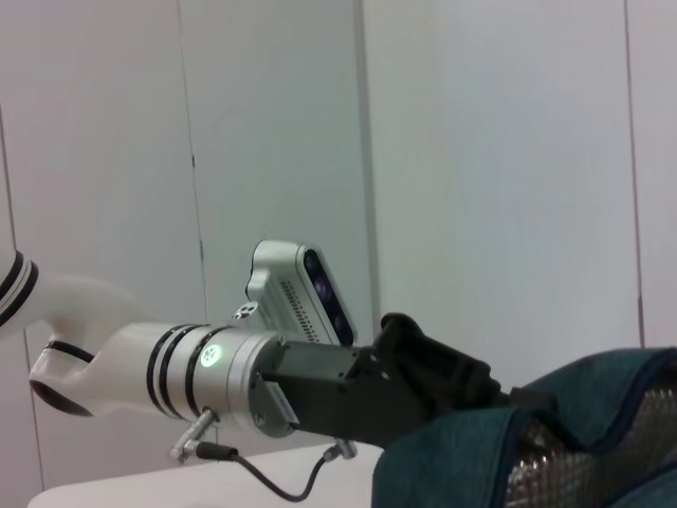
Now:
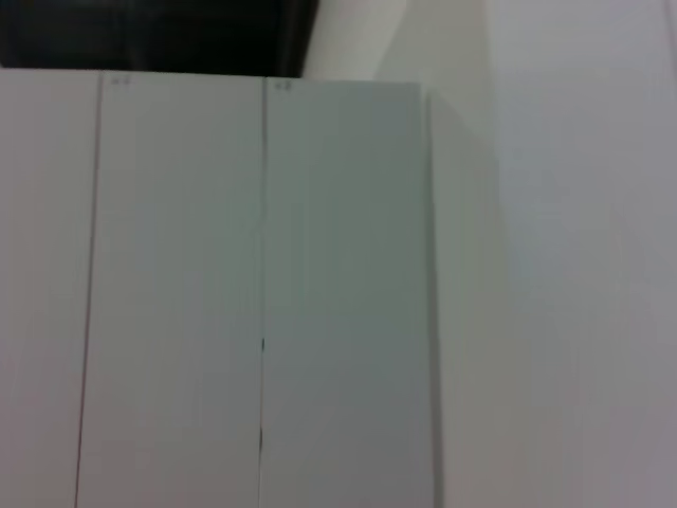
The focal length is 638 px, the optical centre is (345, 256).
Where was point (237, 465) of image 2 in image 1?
[178, 270]
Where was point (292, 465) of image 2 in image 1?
[232, 266]
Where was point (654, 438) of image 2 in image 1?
[565, 199]
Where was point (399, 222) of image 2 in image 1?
[322, 16]
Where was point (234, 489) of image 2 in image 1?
[178, 292]
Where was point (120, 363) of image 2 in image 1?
[41, 179]
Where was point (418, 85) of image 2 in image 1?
out of view
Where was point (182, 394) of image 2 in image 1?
[113, 206]
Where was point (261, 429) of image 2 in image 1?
[198, 235]
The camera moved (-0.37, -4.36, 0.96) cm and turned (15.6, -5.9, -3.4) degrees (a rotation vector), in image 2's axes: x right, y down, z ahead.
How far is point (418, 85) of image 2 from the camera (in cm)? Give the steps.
In image 1: out of view, so can't triangulate
Depth: about 145.8 cm
